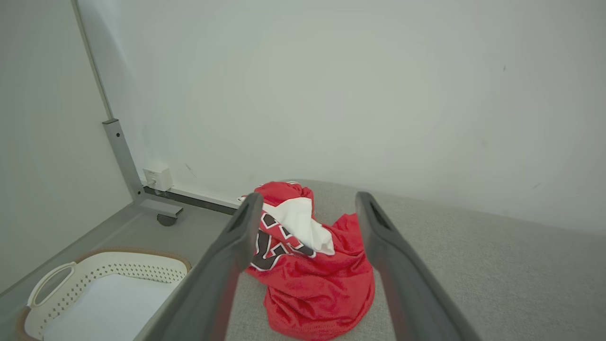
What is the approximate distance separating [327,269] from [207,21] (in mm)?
679

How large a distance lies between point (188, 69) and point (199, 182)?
1.287ft

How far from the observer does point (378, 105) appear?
1.872ft

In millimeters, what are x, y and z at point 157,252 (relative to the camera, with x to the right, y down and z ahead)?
(-366, 183, 570)

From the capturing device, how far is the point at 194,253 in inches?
29.02

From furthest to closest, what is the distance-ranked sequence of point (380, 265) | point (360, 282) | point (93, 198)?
point (93, 198)
point (360, 282)
point (380, 265)

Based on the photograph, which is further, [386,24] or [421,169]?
[421,169]

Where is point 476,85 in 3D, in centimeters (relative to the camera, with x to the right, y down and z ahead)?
(37.5, -20.5, 49.4)

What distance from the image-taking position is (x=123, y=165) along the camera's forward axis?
2.488ft

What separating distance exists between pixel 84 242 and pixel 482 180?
1.170 metres

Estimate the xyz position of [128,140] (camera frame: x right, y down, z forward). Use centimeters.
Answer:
(-68.6, -15.1, 88.6)

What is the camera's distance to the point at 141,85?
2.468 ft

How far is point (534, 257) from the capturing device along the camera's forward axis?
0.313 meters

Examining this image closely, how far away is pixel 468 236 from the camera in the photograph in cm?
35.1

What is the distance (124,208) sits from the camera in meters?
0.804

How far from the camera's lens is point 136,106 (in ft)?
2.624

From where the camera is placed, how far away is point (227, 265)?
70 millimetres

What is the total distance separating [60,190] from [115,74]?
0.424 metres

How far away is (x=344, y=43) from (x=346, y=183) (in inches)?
14.23

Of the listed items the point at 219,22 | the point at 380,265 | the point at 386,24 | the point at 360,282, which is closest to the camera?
the point at 380,265

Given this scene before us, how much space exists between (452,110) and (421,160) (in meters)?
0.135

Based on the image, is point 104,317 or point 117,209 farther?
point 117,209

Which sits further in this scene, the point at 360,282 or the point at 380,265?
the point at 360,282
